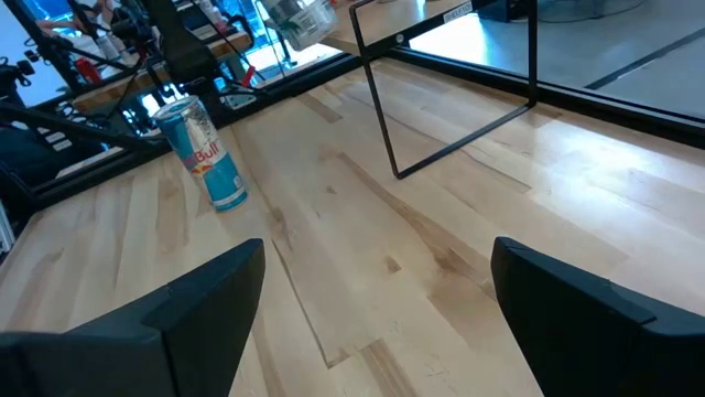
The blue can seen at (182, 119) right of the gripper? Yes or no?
no
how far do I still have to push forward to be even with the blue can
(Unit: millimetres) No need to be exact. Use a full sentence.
The along-axis distance from the fingertips to the blue can works out to 302 mm.
